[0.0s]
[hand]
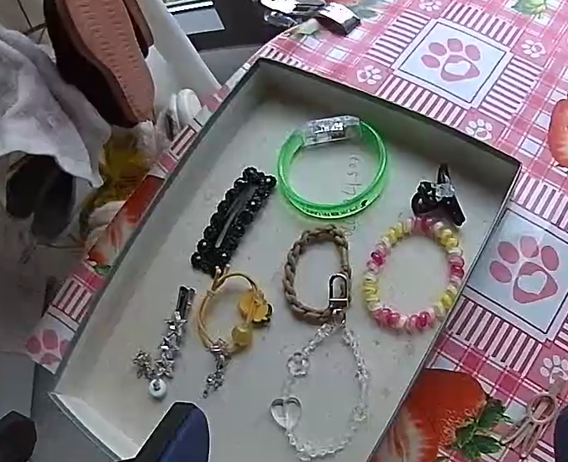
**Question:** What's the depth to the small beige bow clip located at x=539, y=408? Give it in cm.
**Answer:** 27.6cm

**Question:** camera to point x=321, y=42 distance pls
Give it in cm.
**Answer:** 42.6cm

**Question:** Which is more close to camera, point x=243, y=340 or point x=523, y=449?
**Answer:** point x=523, y=449

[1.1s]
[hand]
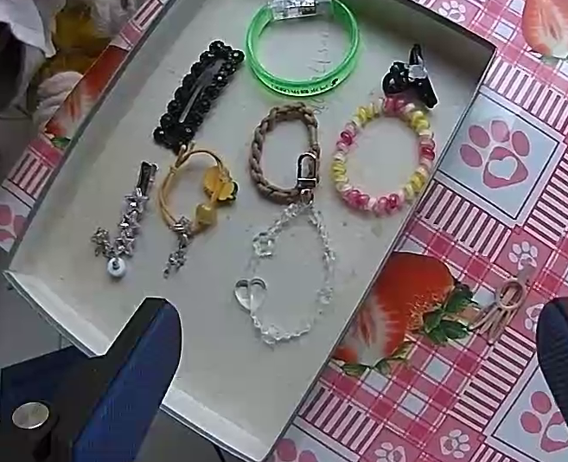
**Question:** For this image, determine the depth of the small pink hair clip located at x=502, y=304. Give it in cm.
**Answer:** 30.7cm

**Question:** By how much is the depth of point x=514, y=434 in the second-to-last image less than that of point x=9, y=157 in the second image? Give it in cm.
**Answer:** 74.3cm

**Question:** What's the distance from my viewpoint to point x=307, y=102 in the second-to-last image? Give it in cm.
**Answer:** 39.3cm

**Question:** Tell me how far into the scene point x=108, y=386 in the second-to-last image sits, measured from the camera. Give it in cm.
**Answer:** 35.7cm

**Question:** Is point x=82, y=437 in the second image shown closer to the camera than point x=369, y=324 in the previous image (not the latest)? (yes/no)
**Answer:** yes

